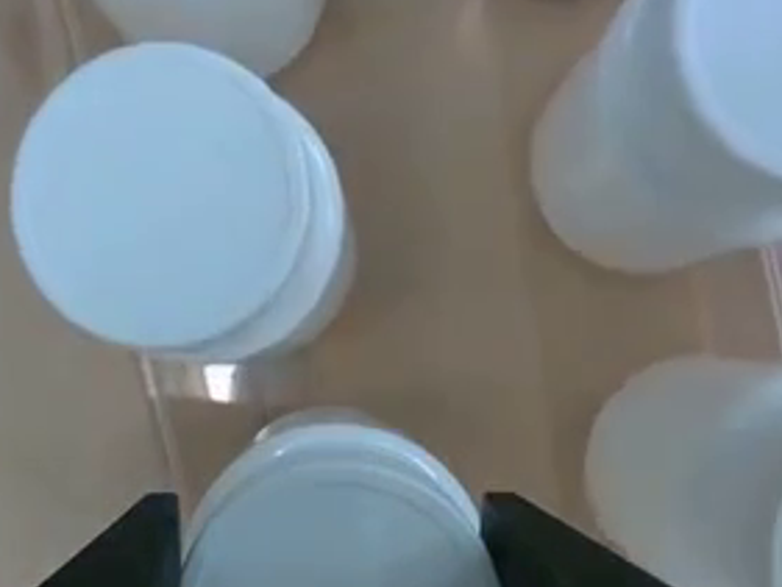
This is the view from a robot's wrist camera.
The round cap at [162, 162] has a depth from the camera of 106 mm.
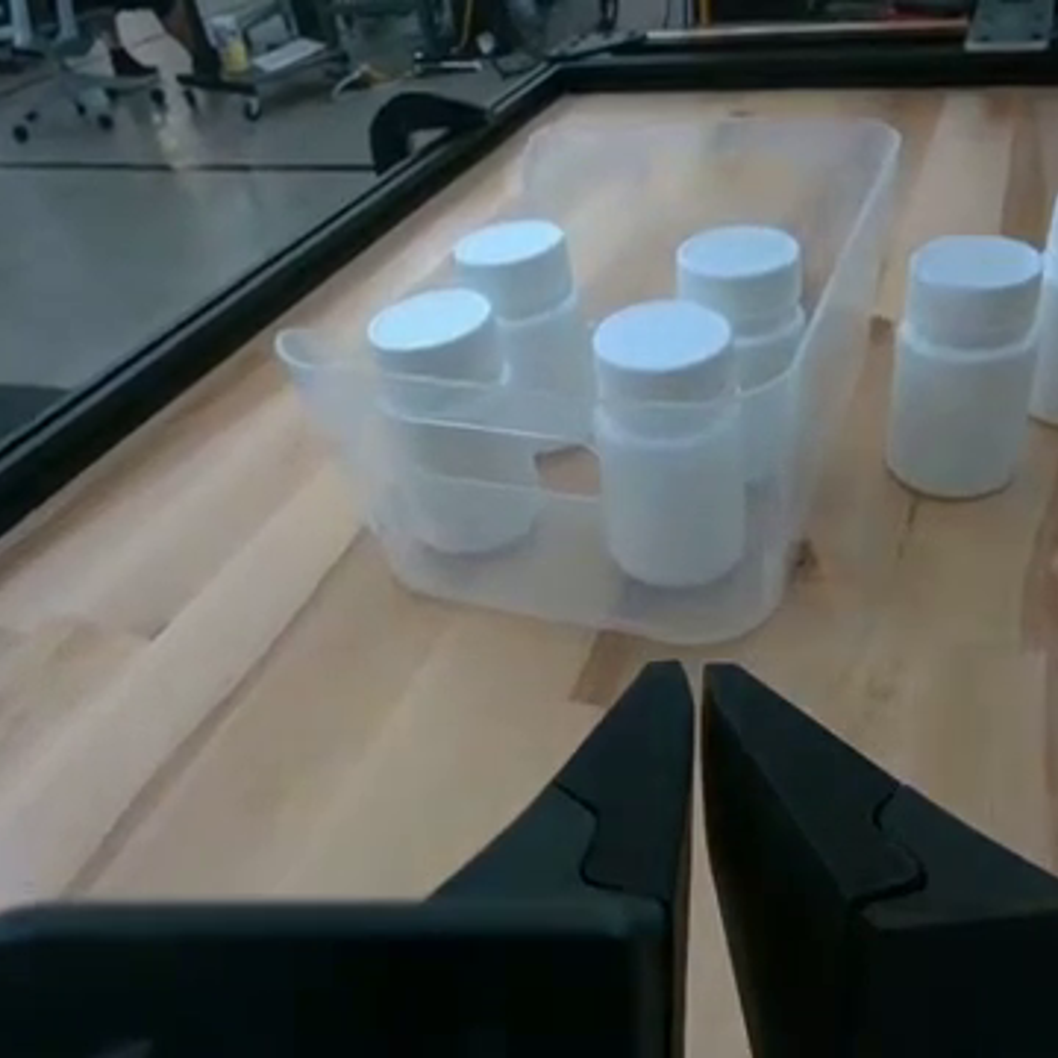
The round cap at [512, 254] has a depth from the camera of 300 mm.
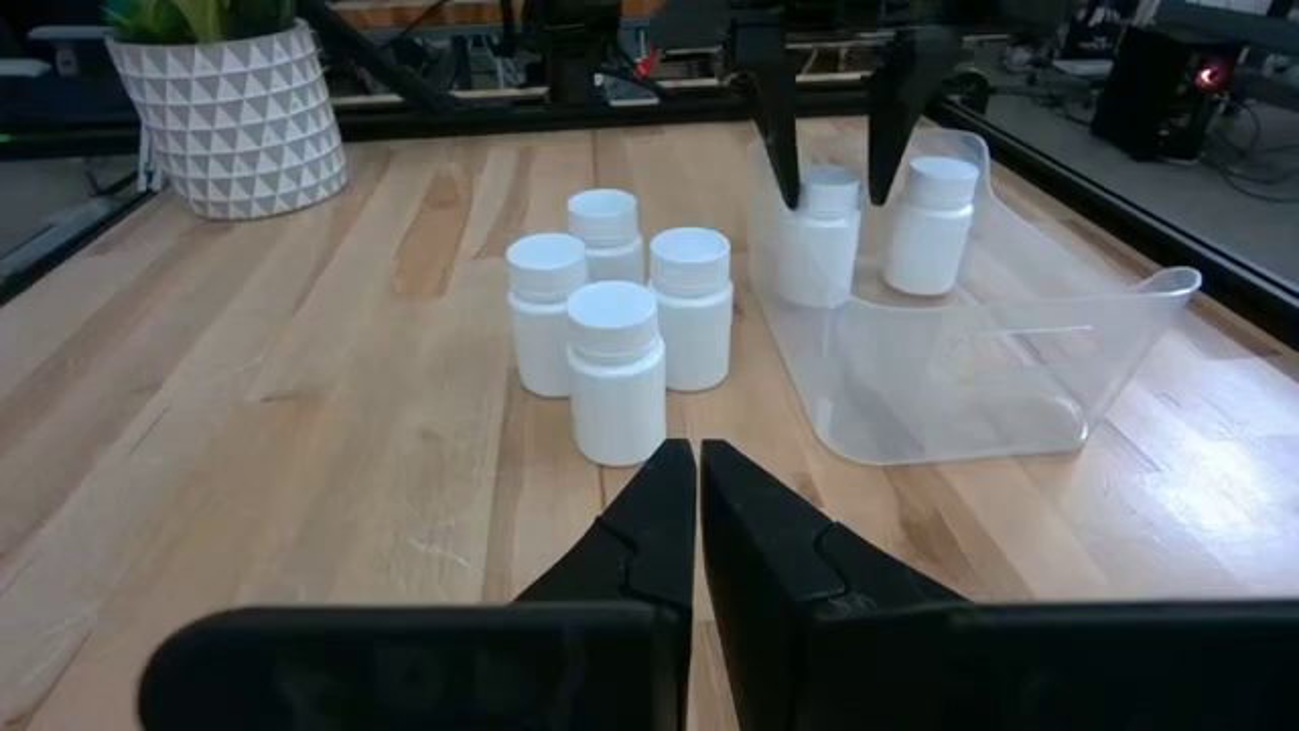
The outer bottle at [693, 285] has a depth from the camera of 290 mm.
